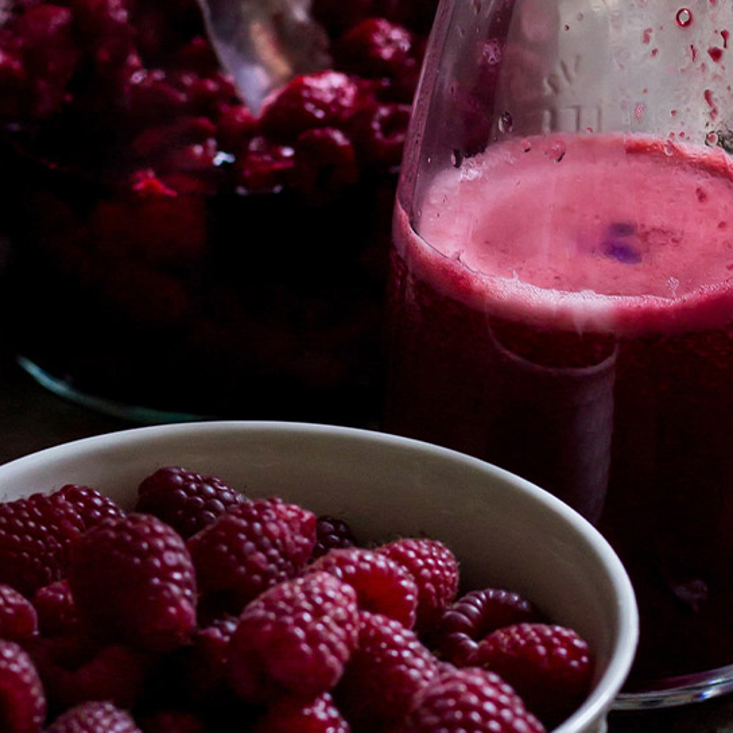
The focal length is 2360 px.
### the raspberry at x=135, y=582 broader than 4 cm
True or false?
False.

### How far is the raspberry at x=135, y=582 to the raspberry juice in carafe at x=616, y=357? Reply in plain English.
Between the raspberry at x=135, y=582 and the raspberry juice in carafe at x=616, y=357, the distance is 10.6 cm.

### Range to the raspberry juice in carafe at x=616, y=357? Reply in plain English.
In this image, the depth of the raspberry juice in carafe at x=616, y=357 is roughly 45.0 cm.

